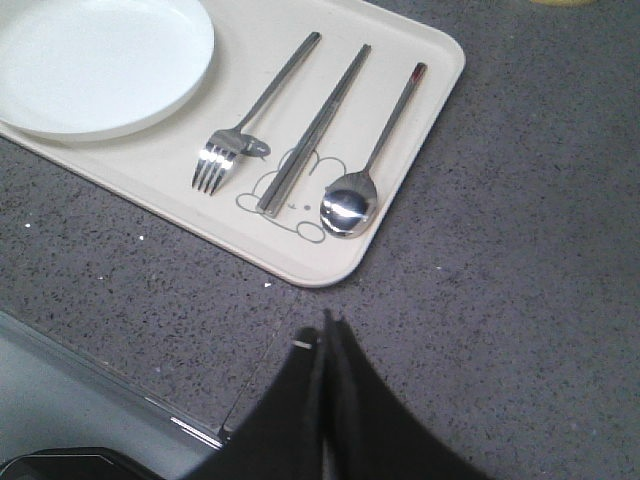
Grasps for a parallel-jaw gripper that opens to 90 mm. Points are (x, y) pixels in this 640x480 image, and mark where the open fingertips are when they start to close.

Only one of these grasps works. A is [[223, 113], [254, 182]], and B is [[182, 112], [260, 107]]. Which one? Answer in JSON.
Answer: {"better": "A", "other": "slips"}

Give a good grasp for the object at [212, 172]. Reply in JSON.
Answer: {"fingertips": [[201, 136], [258, 164]]}

